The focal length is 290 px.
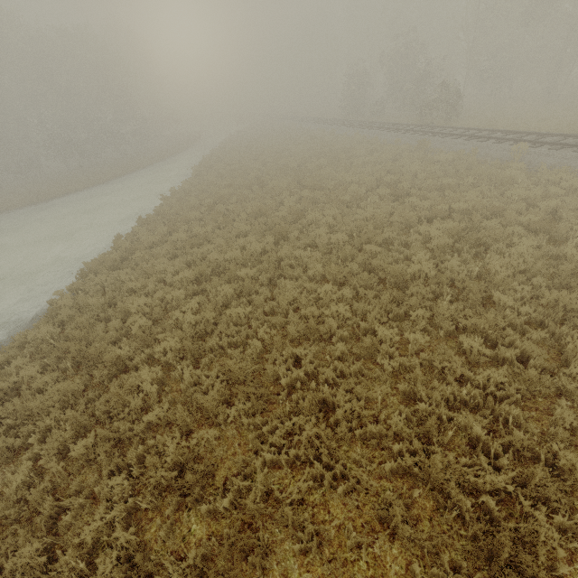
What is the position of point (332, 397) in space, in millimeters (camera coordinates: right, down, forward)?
(845, 2101, 5578)

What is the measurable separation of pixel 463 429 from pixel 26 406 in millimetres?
8734

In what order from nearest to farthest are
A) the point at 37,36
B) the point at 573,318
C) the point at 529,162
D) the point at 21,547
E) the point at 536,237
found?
the point at 21,547 < the point at 573,318 < the point at 536,237 < the point at 529,162 < the point at 37,36

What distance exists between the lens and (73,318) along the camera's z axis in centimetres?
904

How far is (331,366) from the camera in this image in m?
5.89

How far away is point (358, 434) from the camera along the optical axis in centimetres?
484

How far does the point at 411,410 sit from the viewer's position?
503 cm

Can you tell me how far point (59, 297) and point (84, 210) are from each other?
15.9 metres

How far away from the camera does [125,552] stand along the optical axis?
3.92 metres

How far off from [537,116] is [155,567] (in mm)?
31347

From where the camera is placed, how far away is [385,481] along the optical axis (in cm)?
438

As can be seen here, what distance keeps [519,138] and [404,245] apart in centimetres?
1132

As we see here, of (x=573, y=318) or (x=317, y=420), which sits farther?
(x=573, y=318)

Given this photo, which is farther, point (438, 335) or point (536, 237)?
point (536, 237)

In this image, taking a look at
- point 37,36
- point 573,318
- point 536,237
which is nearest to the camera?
point 573,318

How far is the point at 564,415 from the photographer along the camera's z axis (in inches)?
174

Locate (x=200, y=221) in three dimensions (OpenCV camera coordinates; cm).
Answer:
(-462, -349, 1500)

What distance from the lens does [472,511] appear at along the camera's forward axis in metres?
3.93

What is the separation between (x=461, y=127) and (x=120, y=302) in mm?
22888

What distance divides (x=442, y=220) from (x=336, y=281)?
4.77 metres

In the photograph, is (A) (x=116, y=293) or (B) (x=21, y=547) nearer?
(B) (x=21, y=547)
